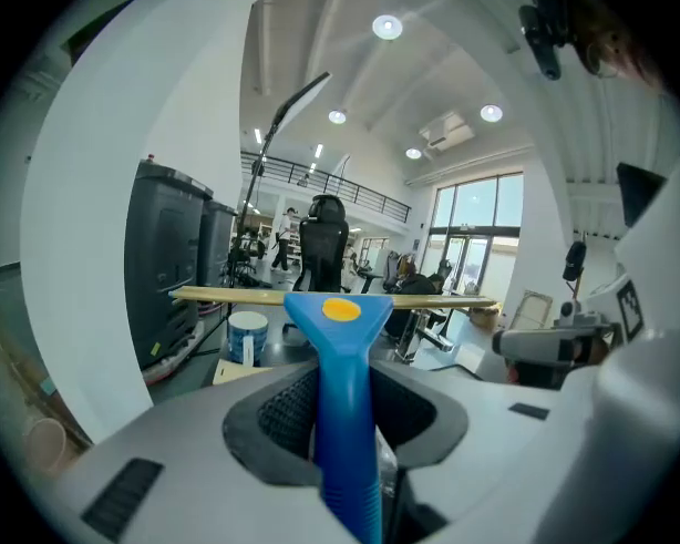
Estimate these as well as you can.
Q: Compute the depth of the handle at (346, 414) in camera coordinates.
[A] 0.07 m
[B] 0.14 m
[C] 0.26 m
A: A
Q: Which has the larger depth value, the spot at (486, 267) or the blade at (245, 295)?
[A] the spot at (486, 267)
[B] the blade at (245, 295)
A: A
Q: How far away does the spot at (339, 186) sit from the point where this was shot?
[A] 1.95 m
[B] 5.72 m
[C] 3.34 m
A: B
Q: Depth of the spot at (364, 213) from the viewer?
[A] 5.91 m
[B] 11.48 m
A: A
